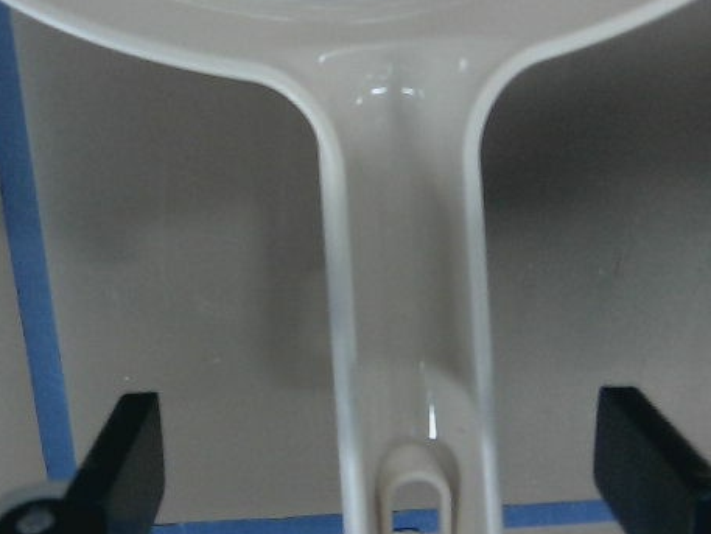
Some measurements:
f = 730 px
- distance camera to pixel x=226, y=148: 20.2 cm.
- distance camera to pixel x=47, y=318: 21.5 cm.
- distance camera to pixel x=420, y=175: 17.1 cm.
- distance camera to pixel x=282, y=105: 20.0 cm.
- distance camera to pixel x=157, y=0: 17.0 cm.
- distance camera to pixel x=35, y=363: 22.0 cm.
